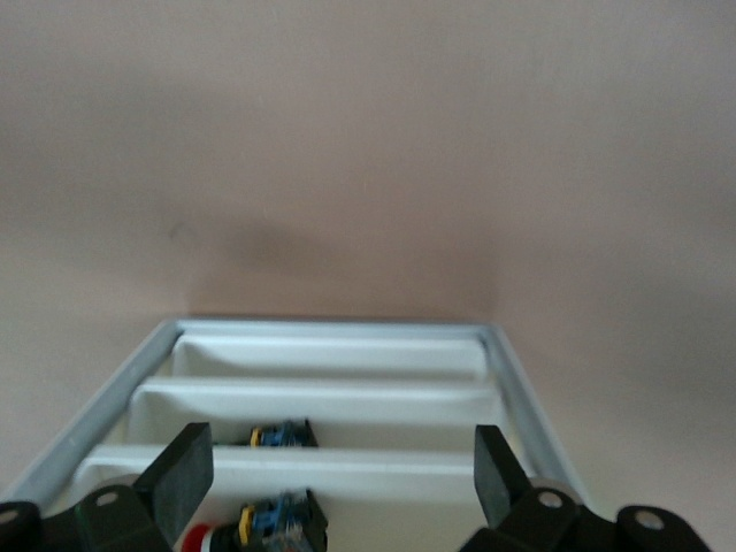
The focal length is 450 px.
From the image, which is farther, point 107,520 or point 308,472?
point 308,472

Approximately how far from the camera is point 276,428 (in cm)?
32.0

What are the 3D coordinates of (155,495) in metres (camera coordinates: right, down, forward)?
(-0.056, 0.055, 0.114)

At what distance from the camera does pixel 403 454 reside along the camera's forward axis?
250 millimetres

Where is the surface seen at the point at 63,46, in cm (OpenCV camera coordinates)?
(-21.4, -16.3, 30.8)

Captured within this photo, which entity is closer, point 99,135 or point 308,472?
point 308,472

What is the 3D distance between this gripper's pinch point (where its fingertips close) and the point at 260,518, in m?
0.124

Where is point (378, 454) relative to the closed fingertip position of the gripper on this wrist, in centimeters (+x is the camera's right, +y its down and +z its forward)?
(1.4, 3.5, 8.5)

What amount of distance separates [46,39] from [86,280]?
18.3cm

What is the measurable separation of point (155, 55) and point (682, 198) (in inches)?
15.64

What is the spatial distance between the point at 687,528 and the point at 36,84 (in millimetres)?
428

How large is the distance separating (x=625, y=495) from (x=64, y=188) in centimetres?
59.3

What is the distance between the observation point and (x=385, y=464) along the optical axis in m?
0.243

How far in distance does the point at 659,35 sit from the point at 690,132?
2.83 inches

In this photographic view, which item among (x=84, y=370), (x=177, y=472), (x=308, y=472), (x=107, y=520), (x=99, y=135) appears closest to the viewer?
(x=107, y=520)

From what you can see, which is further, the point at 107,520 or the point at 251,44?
the point at 251,44

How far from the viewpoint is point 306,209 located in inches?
13.71

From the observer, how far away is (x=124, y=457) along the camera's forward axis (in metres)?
0.245

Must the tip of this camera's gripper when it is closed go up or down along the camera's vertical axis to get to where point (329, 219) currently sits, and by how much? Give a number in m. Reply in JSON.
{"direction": "up", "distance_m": 0.111}

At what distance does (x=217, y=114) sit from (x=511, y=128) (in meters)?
0.212

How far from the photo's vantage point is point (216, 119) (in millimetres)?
323

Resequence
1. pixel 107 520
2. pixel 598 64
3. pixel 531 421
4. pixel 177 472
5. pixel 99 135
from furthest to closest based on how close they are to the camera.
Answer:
1. pixel 99 135
2. pixel 598 64
3. pixel 531 421
4. pixel 177 472
5. pixel 107 520

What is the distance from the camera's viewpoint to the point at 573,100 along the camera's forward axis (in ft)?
1.015

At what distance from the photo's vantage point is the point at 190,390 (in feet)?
1.008

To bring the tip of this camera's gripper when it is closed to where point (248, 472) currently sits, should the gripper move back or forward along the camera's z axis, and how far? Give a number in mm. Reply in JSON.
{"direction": "forward", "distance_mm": 84}

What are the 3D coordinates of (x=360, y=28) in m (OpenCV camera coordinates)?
(-0.007, -0.169, 0.296)

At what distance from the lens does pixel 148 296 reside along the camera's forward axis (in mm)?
385
